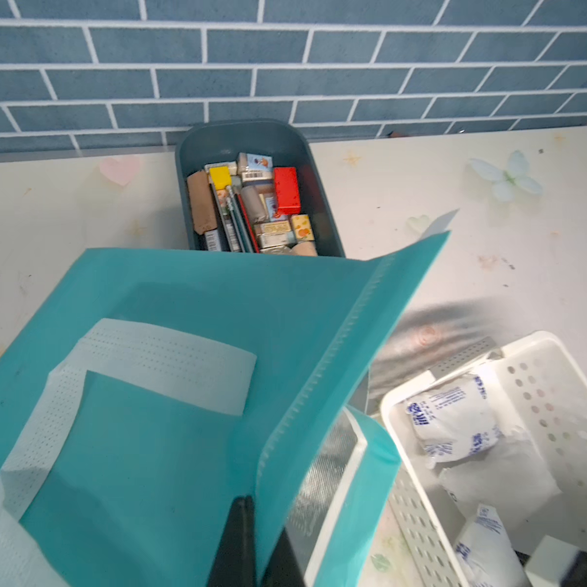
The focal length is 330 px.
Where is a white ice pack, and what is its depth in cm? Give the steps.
Position in the image: (452, 417)
Opposite edges: (416, 436), (490, 406)
Span in the image = √((490 − 416)² + (436 − 406)²) = 80 px
Physical span ≈ 9.0 cm
Distance from the camera = focal length × physical span / span in the image = 330 × 9.0 / 80 = 37.1 cm
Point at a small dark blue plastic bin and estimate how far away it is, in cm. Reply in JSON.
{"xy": [214, 143], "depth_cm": 42.5}
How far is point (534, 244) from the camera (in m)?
0.48
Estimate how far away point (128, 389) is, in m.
0.15
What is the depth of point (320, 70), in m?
0.43
